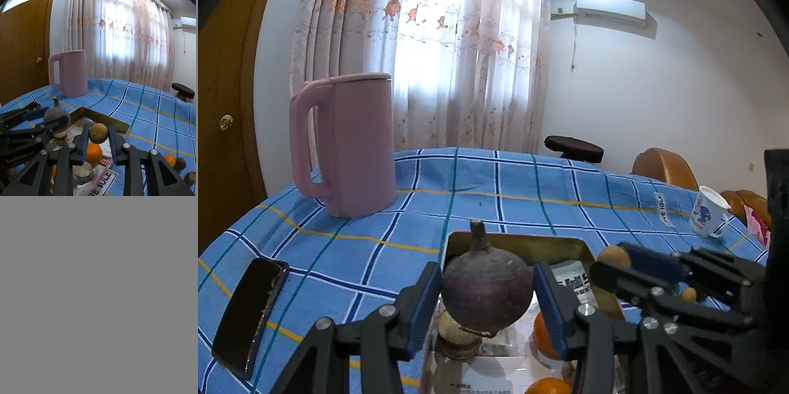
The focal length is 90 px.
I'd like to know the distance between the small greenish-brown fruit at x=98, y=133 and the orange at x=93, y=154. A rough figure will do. roughly 0.06 m
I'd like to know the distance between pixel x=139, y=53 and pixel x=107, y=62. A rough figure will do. roughly 0.53 m
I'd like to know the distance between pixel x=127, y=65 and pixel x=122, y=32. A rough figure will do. roughly 0.49 m
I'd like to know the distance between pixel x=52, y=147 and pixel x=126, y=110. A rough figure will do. roughly 0.26 m
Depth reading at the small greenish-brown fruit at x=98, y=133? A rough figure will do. roughly 0.11 m
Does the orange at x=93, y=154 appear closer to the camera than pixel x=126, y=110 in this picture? yes
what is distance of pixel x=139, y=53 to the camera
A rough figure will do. roughly 1.15 m
